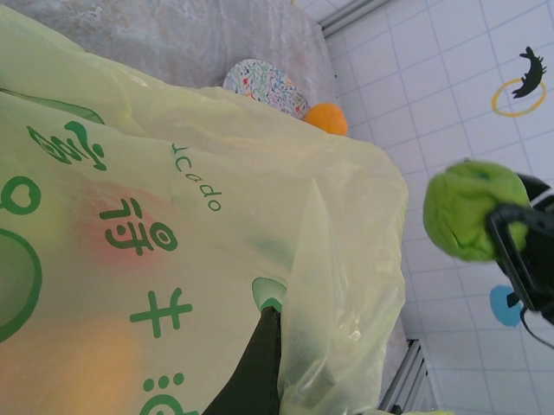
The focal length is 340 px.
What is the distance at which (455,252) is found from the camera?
0.783ft

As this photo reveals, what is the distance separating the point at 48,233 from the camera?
194mm

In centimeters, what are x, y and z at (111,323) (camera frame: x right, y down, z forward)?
(-10.2, 7.1, 20.9)

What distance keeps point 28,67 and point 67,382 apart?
7.00 inches

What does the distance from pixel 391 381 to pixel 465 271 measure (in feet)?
0.870

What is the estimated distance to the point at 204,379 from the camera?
0.227 metres

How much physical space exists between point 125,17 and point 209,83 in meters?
0.102

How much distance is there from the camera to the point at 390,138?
0.724 m

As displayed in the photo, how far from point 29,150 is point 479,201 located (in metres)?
0.276

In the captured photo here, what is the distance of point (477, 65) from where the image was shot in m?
0.625

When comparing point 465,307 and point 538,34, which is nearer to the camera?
point 538,34

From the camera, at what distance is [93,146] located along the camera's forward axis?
0.603 feet

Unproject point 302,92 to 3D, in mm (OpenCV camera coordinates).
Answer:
(44, -194, 567)

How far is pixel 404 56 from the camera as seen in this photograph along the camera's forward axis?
0.690m

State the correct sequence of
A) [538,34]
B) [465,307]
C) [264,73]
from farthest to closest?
1. [465,307]
2. [538,34]
3. [264,73]

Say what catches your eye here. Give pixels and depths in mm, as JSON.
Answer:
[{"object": "green fruit", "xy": [463, 208], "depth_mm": 229}]

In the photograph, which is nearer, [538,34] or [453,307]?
[538,34]

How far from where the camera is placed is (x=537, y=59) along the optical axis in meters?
0.578
